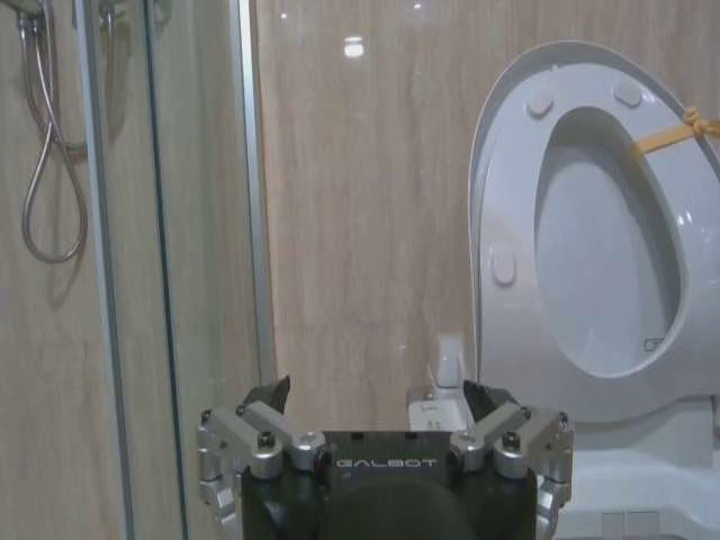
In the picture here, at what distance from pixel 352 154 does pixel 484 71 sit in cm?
33.4

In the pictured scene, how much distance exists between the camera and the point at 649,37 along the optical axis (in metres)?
0.819

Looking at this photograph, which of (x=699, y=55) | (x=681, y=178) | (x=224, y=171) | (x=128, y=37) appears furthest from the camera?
(x=699, y=55)

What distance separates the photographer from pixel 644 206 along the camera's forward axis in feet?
1.845

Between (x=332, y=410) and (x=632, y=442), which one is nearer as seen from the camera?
(x=632, y=442)

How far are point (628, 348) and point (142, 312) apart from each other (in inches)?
26.81

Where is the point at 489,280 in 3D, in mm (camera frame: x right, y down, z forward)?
(178, 8, 503)

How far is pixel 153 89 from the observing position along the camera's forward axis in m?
0.464

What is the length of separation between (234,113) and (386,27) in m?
0.371

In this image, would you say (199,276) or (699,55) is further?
(699,55)

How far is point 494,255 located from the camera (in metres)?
0.516

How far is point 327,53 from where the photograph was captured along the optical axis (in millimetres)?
835

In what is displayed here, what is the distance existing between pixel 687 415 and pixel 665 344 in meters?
0.073

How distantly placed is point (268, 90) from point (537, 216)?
613mm

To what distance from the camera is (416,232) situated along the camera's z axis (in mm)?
834

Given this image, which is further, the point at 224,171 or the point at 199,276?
the point at 224,171

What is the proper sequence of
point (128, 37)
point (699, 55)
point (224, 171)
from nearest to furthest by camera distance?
point (128, 37), point (224, 171), point (699, 55)

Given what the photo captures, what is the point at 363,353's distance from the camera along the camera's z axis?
830 millimetres

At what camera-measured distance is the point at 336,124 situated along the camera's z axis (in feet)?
2.748

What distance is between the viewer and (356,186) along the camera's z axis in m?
0.837

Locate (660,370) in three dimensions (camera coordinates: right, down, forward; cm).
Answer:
(40.3, 9.8, 48.2)

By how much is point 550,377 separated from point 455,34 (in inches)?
24.34

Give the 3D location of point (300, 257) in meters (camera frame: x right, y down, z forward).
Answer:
(-0.140, -0.028, 0.839)
